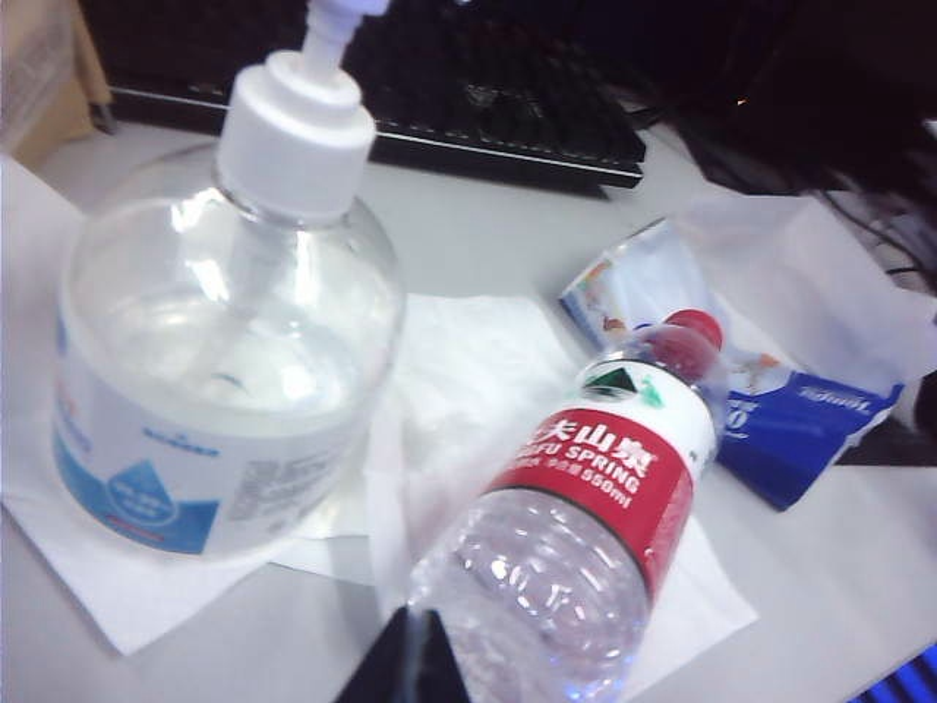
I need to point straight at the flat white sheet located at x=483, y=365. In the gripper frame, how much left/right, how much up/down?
It's 0.9 centimetres to the right and 7.6 centimetres down in the gripper's frame.
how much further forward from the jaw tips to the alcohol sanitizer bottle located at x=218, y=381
6.0 centimetres more.
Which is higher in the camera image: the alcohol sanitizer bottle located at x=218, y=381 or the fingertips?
The alcohol sanitizer bottle located at x=218, y=381 is higher in the camera image.
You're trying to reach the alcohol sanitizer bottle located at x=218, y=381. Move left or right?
Left, that's it.
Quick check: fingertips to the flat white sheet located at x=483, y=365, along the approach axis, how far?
The flat white sheet located at x=483, y=365: 20.4 centimetres.
